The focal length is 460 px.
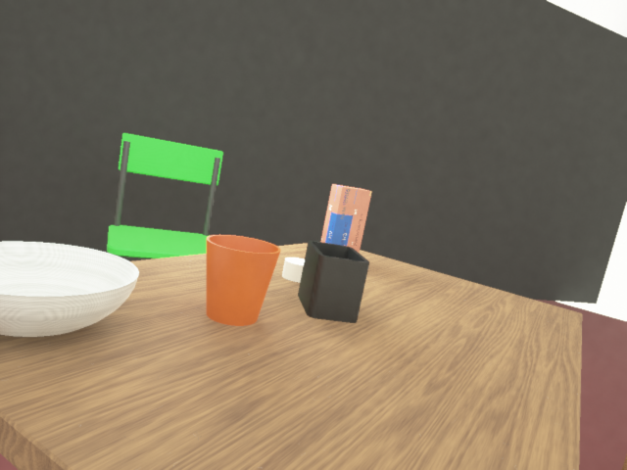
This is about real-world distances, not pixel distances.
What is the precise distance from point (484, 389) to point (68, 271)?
0.49 metres

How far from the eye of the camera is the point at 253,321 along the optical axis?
56.8cm

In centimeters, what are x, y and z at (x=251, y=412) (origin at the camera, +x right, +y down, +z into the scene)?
(-5.1, 14.5, 37.6)

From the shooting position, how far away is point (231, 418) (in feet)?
1.19

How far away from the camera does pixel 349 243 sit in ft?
3.43

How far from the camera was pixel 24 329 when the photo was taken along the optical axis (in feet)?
1.30

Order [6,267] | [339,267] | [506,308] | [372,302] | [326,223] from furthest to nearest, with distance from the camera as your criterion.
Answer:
1. [326,223]
2. [506,308]
3. [372,302]
4. [339,267]
5. [6,267]

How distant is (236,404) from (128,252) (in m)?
1.38

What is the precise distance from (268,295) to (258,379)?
10.56 inches

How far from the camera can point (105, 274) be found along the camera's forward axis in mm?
536

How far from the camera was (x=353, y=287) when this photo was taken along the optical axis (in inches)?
24.95

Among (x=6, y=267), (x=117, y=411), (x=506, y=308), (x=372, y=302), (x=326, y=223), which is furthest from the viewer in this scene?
(x=326, y=223)

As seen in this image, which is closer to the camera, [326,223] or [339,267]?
[339,267]

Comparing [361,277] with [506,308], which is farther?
[506,308]

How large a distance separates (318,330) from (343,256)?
0.17m

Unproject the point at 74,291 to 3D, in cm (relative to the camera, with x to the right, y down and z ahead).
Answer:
(-27.2, 6.4, 52.6)

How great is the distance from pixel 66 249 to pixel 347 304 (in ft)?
1.18

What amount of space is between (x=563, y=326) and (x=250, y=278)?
63.3cm

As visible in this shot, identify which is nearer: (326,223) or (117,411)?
(117,411)

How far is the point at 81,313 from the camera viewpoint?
1.348ft

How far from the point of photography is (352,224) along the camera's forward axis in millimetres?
1037

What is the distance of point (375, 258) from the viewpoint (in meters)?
1.17

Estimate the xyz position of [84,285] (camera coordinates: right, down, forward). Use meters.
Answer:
(-0.263, 0.058, 0.531)
